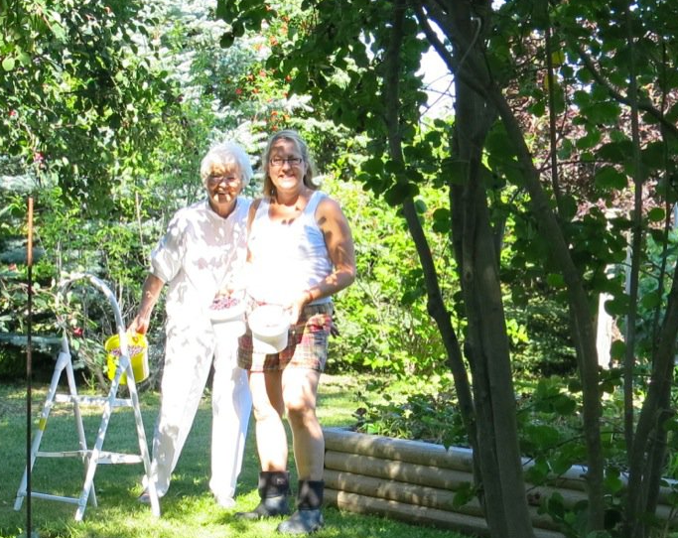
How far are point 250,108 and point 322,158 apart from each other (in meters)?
2.48

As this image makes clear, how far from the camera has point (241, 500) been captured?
5.84 metres

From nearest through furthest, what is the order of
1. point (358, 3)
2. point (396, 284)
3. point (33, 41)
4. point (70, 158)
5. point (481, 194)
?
point (481, 194), point (358, 3), point (33, 41), point (70, 158), point (396, 284)

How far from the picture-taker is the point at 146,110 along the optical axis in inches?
239

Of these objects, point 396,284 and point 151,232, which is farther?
point 151,232

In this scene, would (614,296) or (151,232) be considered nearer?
(614,296)

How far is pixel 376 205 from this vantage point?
11.2 meters

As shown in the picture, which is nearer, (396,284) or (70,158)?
(70,158)

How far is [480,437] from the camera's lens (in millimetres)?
2217

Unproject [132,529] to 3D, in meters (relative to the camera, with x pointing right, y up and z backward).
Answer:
(-0.91, -1.15, -5.04)

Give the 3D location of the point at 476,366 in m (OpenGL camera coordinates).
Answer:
(0.27, -0.19, -2.19)

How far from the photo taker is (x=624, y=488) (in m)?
2.26

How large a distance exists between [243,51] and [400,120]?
1354 centimetres

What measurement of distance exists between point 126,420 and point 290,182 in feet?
17.9

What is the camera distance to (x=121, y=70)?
5882 mm

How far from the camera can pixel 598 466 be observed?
2.03 meters

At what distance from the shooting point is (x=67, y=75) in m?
8.38

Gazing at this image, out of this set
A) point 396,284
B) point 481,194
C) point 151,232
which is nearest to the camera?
point 481,194

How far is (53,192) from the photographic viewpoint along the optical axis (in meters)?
11.3

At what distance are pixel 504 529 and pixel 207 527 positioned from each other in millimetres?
3133

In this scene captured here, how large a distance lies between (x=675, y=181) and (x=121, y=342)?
376 centimetres

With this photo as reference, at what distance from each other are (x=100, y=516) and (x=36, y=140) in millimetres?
1854

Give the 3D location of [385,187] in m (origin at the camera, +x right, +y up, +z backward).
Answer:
(0.09, 0.16, -2.26)
